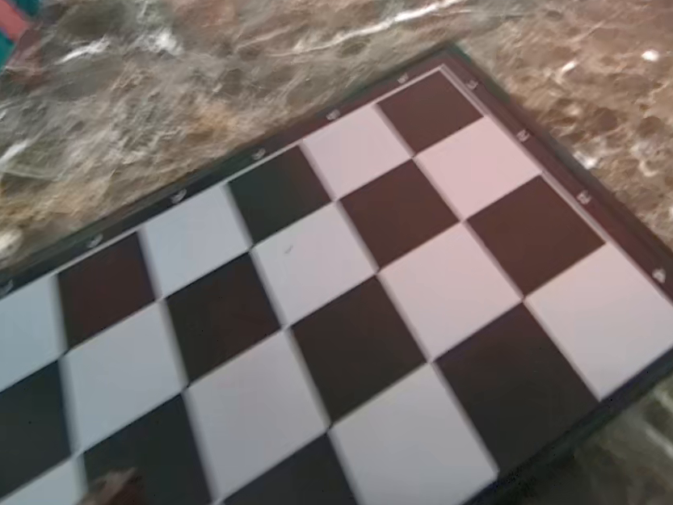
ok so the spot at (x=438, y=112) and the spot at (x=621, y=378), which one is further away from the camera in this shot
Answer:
The spot at (x=438, y=112)
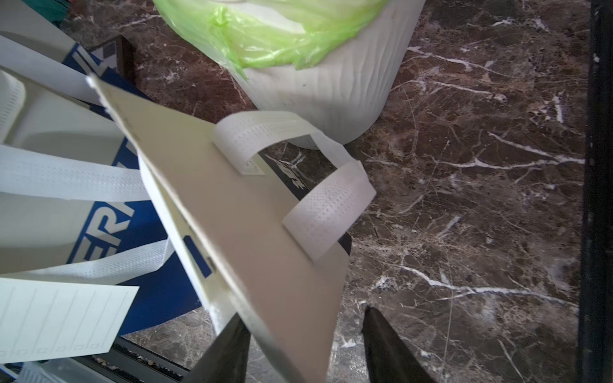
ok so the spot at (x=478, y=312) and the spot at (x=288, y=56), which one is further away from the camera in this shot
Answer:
The spot at (x=478, y=312)
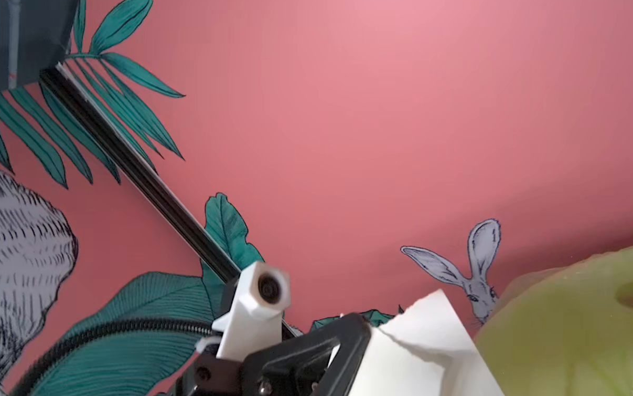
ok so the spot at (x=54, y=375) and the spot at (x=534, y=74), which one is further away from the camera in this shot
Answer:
The spot at (x=54, y=375)
